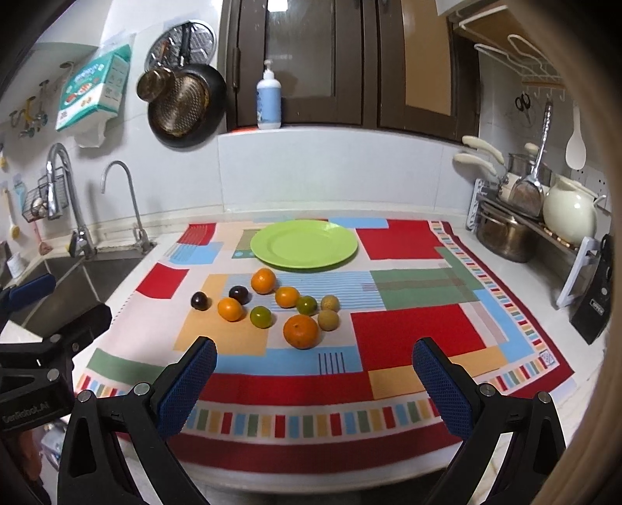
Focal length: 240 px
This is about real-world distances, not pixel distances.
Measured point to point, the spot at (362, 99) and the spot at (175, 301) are sixty-four centimetres apart.
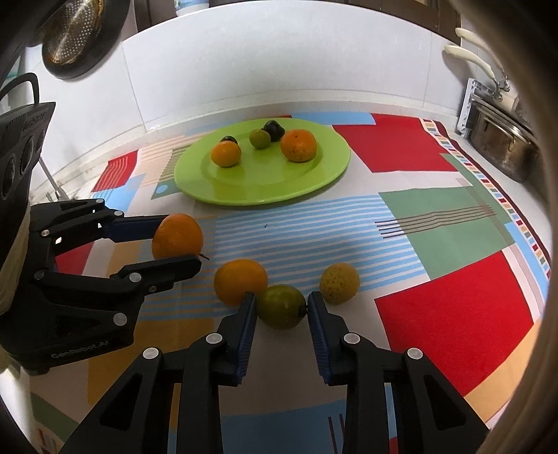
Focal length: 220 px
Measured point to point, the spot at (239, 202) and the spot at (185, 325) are eleven centimetres apart.
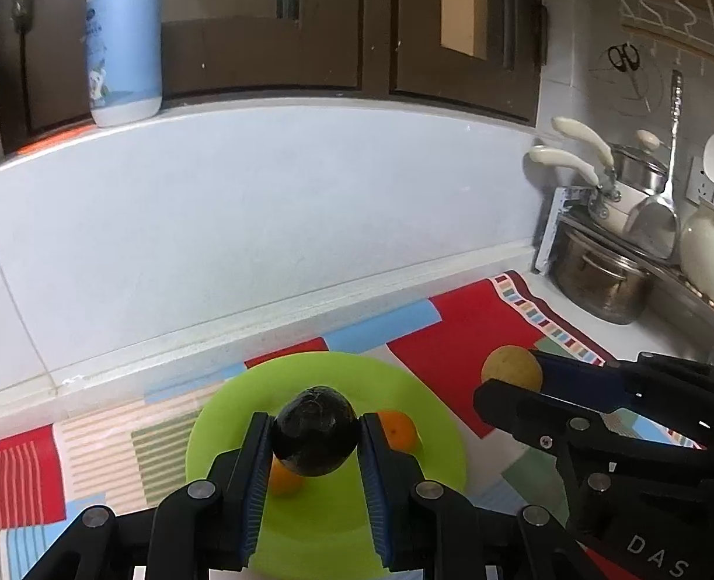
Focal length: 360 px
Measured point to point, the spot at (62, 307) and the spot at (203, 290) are thirteen centimetres apart.
